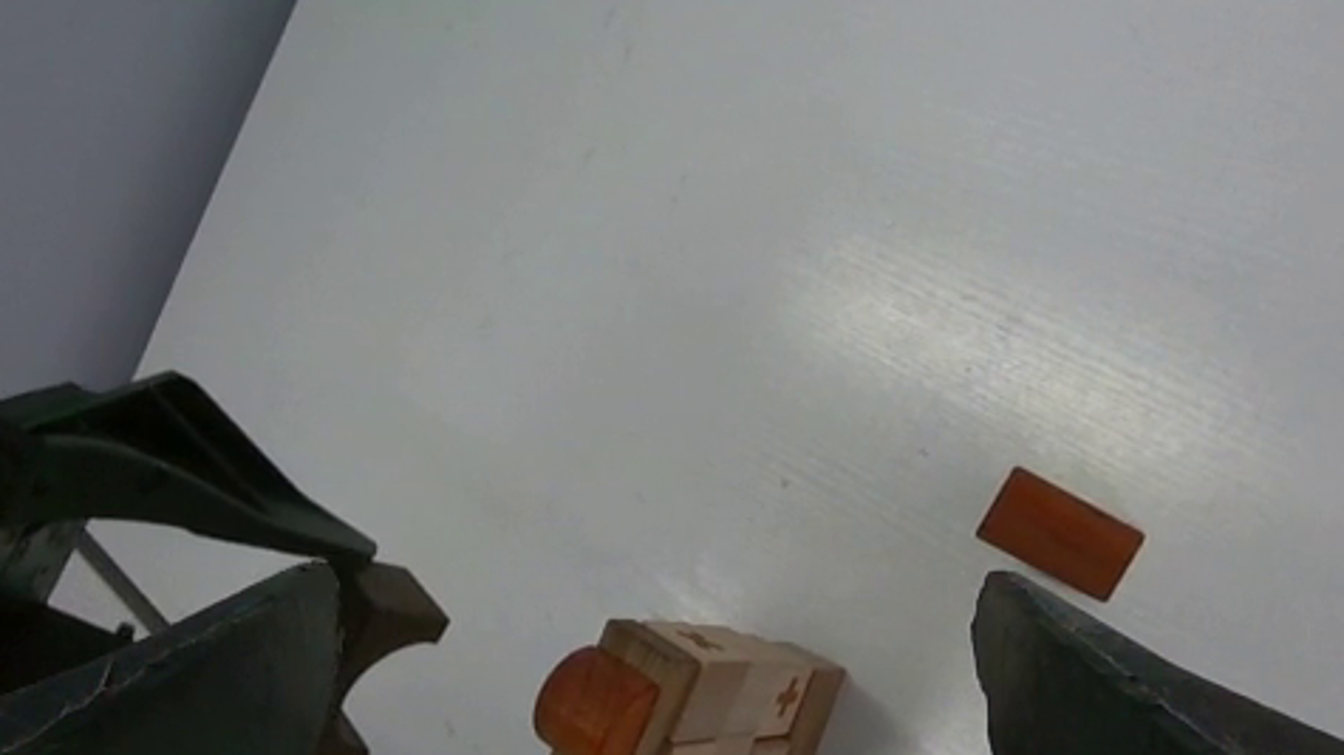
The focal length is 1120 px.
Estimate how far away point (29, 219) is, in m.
0.72
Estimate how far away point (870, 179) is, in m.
0.49
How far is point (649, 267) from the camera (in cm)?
54.9
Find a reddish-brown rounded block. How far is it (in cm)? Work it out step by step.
Position in the image: (592, 711)
Opposite edges: (542, 687), (641, 736)
Size in pixels = √((641 - 542)² + (736 - 687)²) = 110 px
Actual size ≈ 3.5 cm
Distance from the camera = focal length × actual size / size in pixels = 1120 × 3.5 / 110 = 35.6 cm
